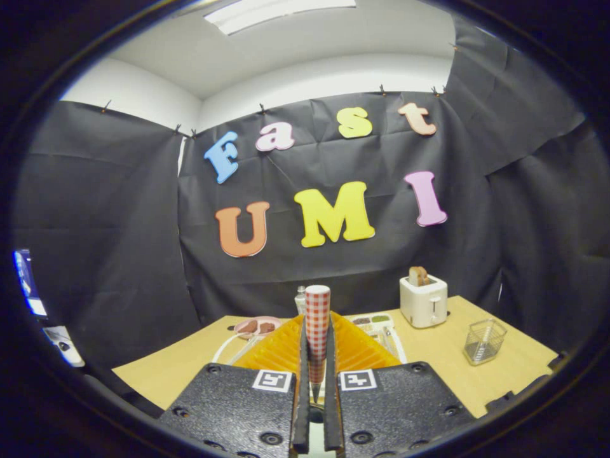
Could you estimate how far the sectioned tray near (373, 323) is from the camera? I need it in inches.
25.4 inches
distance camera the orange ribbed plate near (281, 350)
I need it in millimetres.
89 millimetres
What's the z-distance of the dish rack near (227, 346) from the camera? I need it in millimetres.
581 millimetres
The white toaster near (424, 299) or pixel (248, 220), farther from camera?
Pixel (248, 220)
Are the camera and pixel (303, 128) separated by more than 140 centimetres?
No
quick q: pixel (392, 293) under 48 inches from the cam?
Yes
